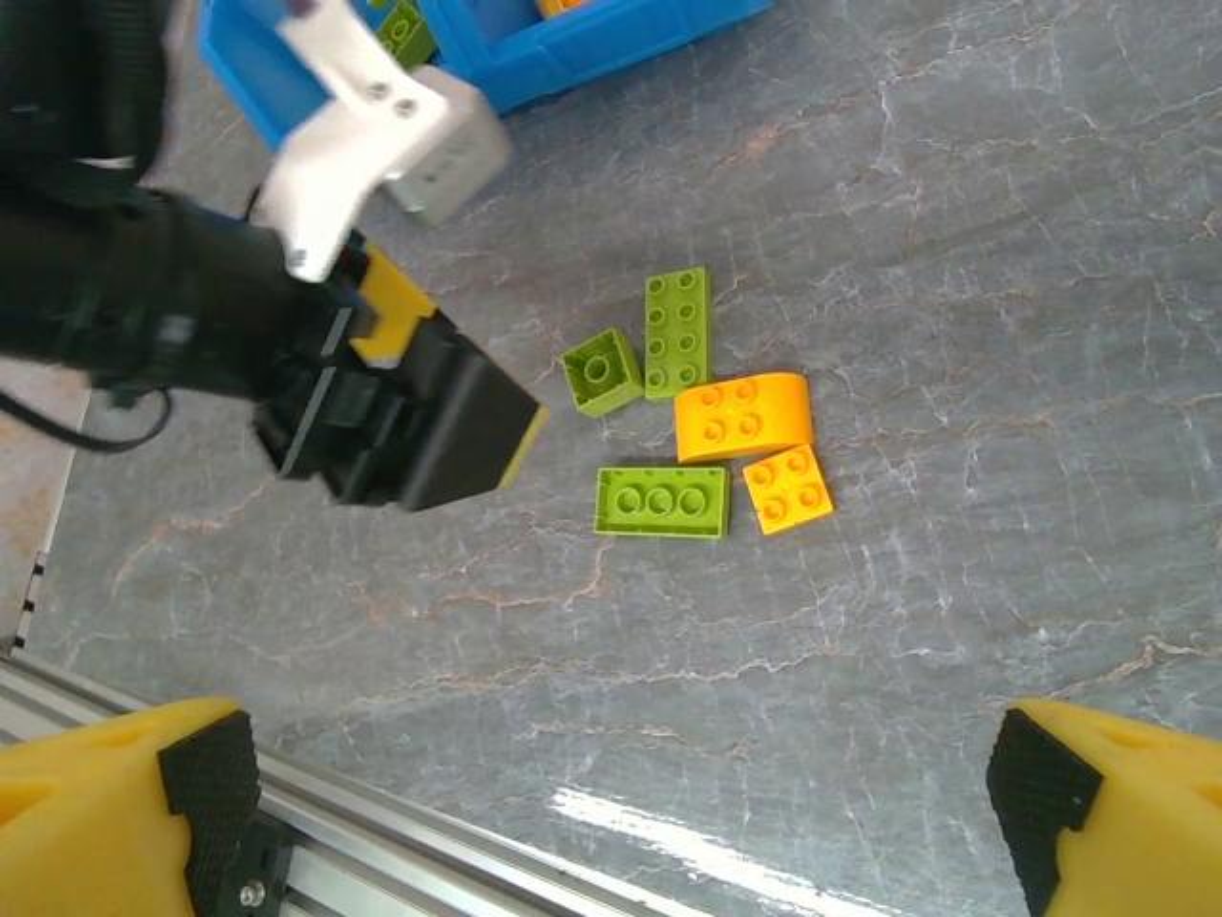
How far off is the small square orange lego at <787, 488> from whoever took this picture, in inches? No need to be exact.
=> Approx. 13 in
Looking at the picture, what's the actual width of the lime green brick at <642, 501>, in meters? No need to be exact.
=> Approx. 0.03 m
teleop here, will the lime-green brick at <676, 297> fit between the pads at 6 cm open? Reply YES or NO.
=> YES
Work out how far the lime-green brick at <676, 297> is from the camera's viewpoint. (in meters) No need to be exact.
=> Approx. 0.37 m
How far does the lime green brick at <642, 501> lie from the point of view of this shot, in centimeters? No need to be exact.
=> Approx. 35 cm
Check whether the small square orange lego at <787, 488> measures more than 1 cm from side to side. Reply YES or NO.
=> YES
